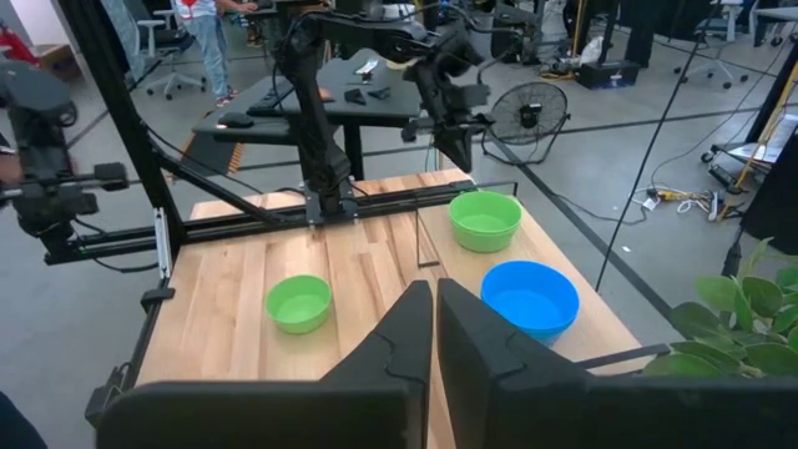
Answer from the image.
the plant at pixel (743, 344) target offset from the jaw tips (centimeters; use signs: + is right and up and forward): [+21.0, -10.4, +11.6]
